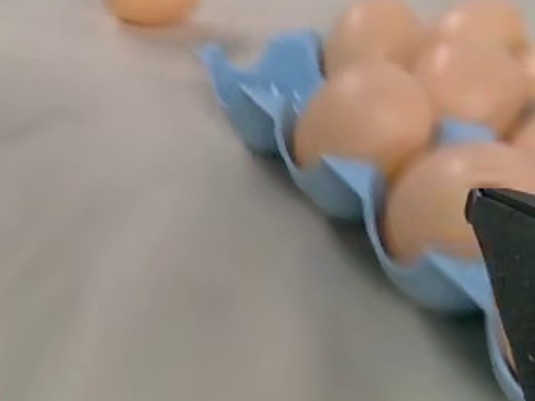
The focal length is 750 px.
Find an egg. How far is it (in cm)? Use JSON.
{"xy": [370, 115], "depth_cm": 23.3}
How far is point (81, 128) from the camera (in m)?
0.289
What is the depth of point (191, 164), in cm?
27.6
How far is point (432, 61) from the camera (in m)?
0.265
